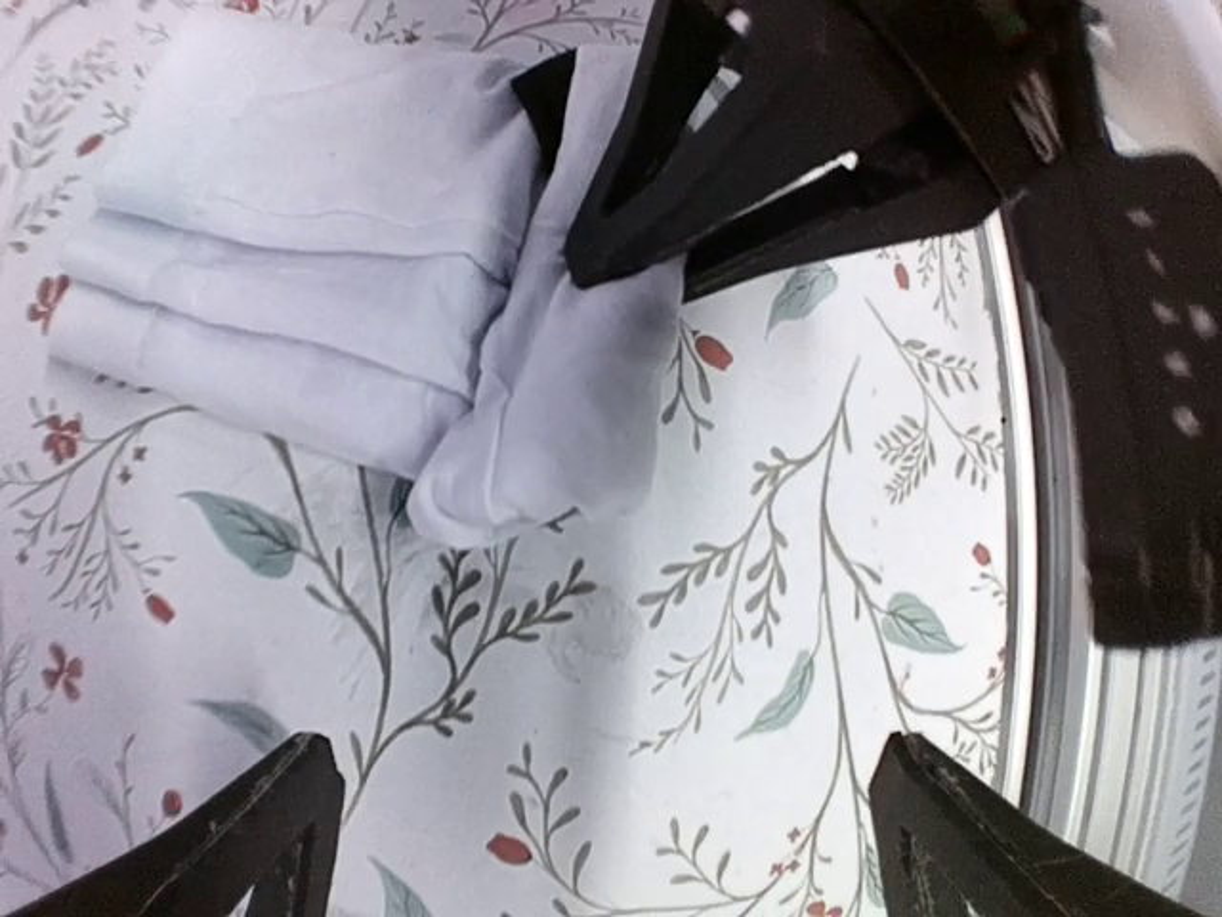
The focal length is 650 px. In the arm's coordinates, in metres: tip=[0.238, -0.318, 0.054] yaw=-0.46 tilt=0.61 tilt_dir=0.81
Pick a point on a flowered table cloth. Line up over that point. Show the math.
Flowered table cloth: pixel (631, 717)
Spot straight below the gripper: (565, 702)
Offset right in the picture ~ 0.016 m
Offset up in the picture ~ -0.005 m
Picture right, in the arm's axes = (cos(yaw), sin(yaw)) = (cos(-0.46), sin(-0.46)) = (0.896, -0.444)
Picture up, in the arm's axes = (-sin(yaw), cos(yaw)) = (0.444, 0.896)
Move = offset right * picture right + offset up * picture up = 0.016 * (0.896, -0.444) + (-0.005) * (0.444, 0.896) = (0.012, -0.012) m
Target = tip + move = (0.238, -0.318) + (0.012, -0.012) = (0.250, -0.330) m
Length of the move = sqrt(0.012**2 + (-0.012)**2) = 0.017 m
Lined up to begin with (within 0.02 m)? 0.017 < 0.02, so yes
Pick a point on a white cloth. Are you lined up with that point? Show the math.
White cloth: pixel (316, 256)
Spot straight below the gripper: (565, 702)
Offset right in the picture ~ -0.057 m
Offset up in the picture ~ 0.097 m
Picture right, in the arm's axes = (cos(yaw), sin(yaw)) = (cos(-0.46), sin(-0.46)) = (0.896, -0.444)
Picture up, in the arm's axes = (-sin(yaw), cos(yaw)) = (0.444, 0.896)
Move = offset right * picture right + offset up * picture up = -0.057 * (0.896, -0.444) + 0.097 * (0.444, 0.896) = (-0.008, 0.112) m
Target = tip + move = (0.238, -0.318) + (-0.008, 0.112) = (0.230, -0.206) m
Length of the move = sqrt((-0.008)**2 + 0.112**2) = 0.112 m
Lined up (within 0.02 m)? 0.112 >= 0.02, so no
